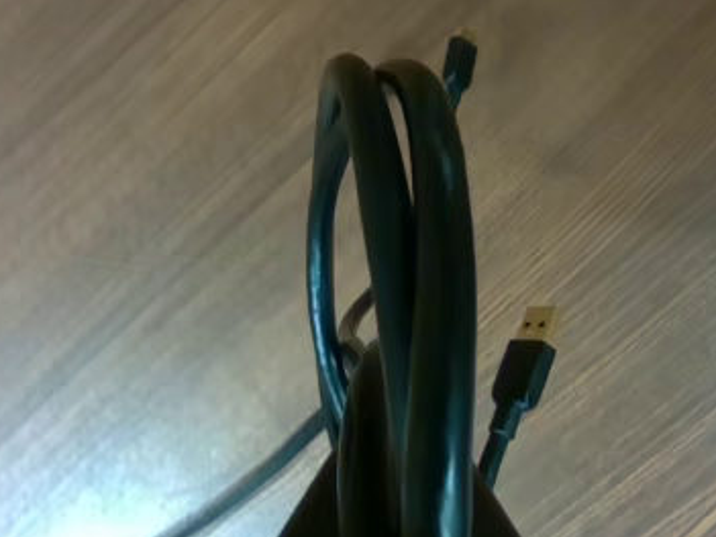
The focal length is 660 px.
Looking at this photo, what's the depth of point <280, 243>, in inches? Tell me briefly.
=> From the viewpoint of this photo, point <280, 243> is 14.0in away.
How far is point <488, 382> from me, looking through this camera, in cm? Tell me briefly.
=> The distance from the camera to point <488, 382> is 32.9cm.
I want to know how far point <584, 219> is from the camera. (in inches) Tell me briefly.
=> Point <584, 219> has a depth from the camera of 12.5in.
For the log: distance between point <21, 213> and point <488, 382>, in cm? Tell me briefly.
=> From point <21, 213> to point <488, 382> it is 28.1cm.
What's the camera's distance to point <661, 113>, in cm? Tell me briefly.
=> The depth of point <661, 113> is 31.0cm.
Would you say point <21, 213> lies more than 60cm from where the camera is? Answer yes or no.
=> No
